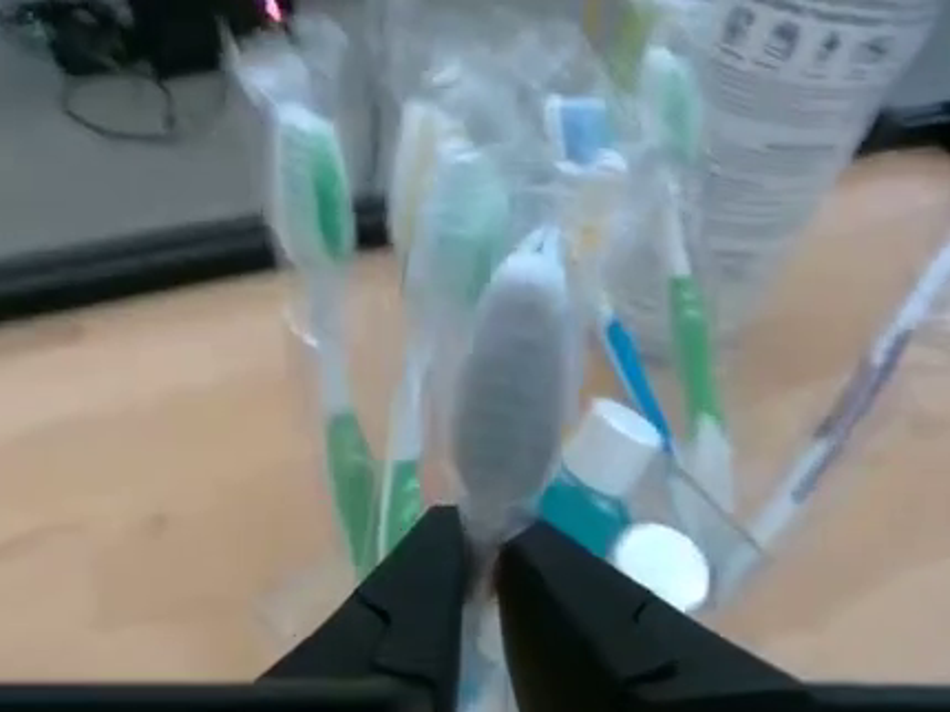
Query: Please state how far the green-bristled toothbrush at (708, 456) has to travel left/right, up/down and forward/back, in directions relative to the camera, to get to the white cap at (610, 449). Answer in cm. Count right and up and forward as positive.
Result: (-4.6, +0.5, -4.3)
Query: Robot gripper fingers open to 0.89 cm: is the white cap at (610, 449) narrow enough to fit between them?
Result: no
